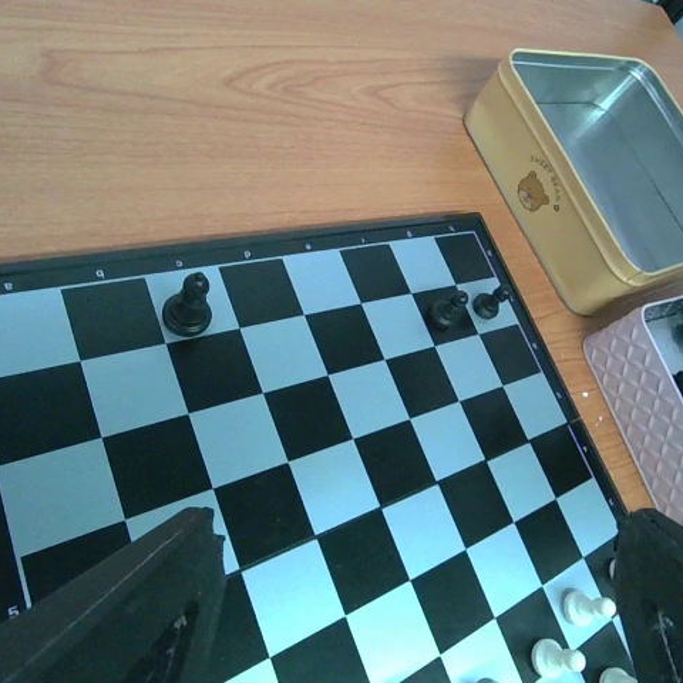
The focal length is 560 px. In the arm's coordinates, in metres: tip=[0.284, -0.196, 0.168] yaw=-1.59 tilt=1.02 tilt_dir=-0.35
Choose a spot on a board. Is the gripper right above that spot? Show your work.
Board: pixel (399, 473)
Going straight down, the gripper lands at: (242, 599)
Error right in the image ≈ 0.062 m
Error up in the image ≈ 0.055 m
Image right, in the arm's axes = (cos(yaw), sin(yaw)) = (cos(-1.59), sin(-1.59)) = (-0.019, -1.000)
Image up, in the arm's axes = (-sin(yaw), cos(yaw)) = (1.000, -0.019)
Move = error right × image right + error up × image up = 0.062 × (-0.019, -1.000) + 0.055 × (1.000, -0.019) = (0.054, -0.063) m
Target = tip + move = (0.284, -0.196) + (0.054, -0.063) = (0.338, -0.259) m
Distance to move = √(0.054² + (-0.063)²) = 0.083 m
Lined up (within 0.02 m)? 0.083 ≥ 0.02, so no
